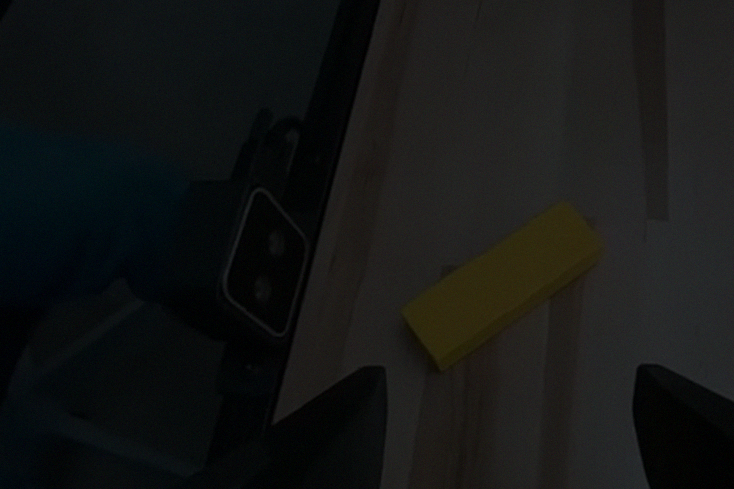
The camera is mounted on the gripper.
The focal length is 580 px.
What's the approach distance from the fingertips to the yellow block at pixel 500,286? 9.9cm
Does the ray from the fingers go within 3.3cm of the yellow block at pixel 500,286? yes
